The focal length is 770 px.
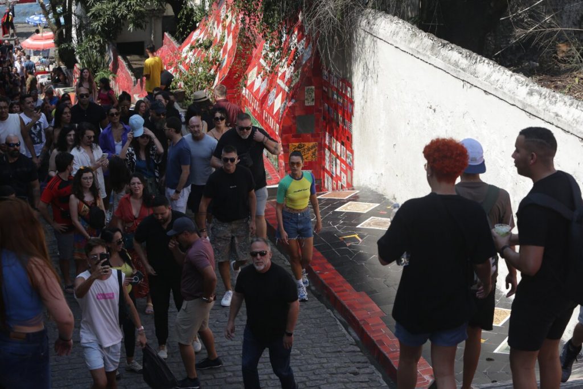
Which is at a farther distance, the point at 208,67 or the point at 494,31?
the point at 208,67

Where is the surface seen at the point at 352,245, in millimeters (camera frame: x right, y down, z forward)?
(763, 645, 9664)

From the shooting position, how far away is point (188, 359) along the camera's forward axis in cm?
658

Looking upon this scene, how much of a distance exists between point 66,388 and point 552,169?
4.51 meters

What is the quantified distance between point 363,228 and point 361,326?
2627 mm

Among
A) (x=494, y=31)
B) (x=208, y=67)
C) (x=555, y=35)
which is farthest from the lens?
(x=208, y=67)

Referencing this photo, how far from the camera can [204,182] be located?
30.6ft

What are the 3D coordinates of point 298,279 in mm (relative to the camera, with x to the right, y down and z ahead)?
(72, 945, 8500)

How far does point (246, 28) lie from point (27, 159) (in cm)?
689

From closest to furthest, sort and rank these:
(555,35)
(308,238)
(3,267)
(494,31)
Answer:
(3,267) → (308,238) → (555,35) → (494,31)

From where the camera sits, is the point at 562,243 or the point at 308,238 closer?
the point at 562,243

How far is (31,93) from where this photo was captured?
14211 mm

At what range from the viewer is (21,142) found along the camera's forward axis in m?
10.9

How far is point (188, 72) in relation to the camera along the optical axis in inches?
720

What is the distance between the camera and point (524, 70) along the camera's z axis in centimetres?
1366

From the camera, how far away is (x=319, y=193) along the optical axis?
1193 cm

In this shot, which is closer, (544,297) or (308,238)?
(544,297)

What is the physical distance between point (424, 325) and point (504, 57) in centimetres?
1076

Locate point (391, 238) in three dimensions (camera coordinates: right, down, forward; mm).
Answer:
(567, 249, 4359)

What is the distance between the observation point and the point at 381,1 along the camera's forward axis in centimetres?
1220

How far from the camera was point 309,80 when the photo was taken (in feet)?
41.9

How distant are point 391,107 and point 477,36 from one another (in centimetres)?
369

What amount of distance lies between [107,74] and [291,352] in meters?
16.6
